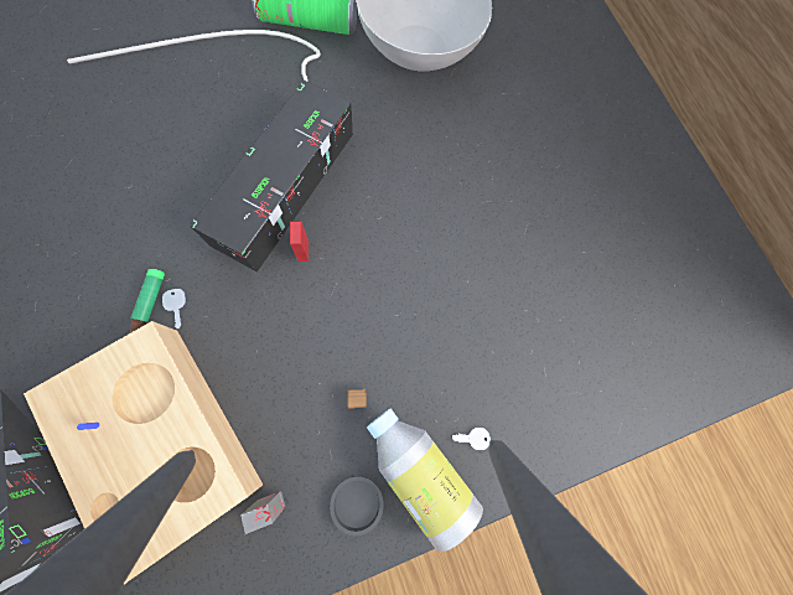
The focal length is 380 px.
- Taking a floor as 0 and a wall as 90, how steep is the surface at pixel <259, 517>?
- Roughly 1°
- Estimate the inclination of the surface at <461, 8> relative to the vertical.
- Roughly 38°
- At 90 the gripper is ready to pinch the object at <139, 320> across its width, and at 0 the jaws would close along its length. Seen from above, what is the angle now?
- Roughly 79°
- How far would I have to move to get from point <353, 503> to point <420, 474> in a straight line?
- Roughly 89 mm
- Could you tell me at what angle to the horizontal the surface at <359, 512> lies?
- Roughly 0°
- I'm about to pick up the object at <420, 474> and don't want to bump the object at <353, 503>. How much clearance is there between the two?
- Roughly 16 mm
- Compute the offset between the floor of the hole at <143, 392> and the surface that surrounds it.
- Roughly 11 mm
